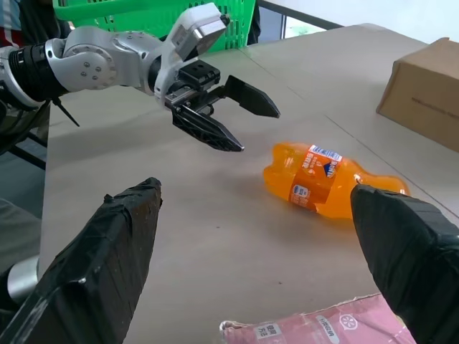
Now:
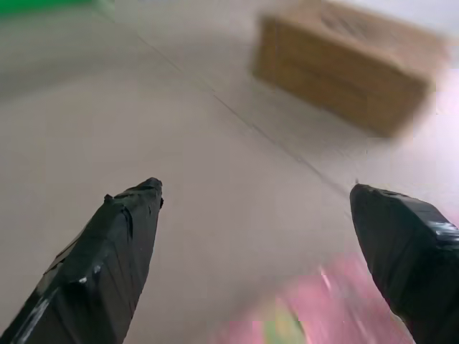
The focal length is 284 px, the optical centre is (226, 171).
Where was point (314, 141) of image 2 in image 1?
[440, 172]
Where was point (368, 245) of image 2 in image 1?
on the gripper
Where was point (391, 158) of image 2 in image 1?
out of view
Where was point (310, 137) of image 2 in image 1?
[436, 169]
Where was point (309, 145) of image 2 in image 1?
[434, 176]
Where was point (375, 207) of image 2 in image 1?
on the gripper
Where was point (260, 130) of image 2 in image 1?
[383, 157]
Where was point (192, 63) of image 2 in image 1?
[319, 95]
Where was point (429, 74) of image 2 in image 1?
out of view
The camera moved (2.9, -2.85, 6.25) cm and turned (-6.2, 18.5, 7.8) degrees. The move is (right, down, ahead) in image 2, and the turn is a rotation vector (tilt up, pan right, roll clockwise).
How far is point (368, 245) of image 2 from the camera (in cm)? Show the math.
Same point in image 1: it moves with the camera, so can't triangulate
Depth by eye ≈ 8.7 cm
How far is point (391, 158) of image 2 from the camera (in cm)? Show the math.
Same point in image 1: out of view, so can't triangulate
Depth by eye ≈ 30.5 cm
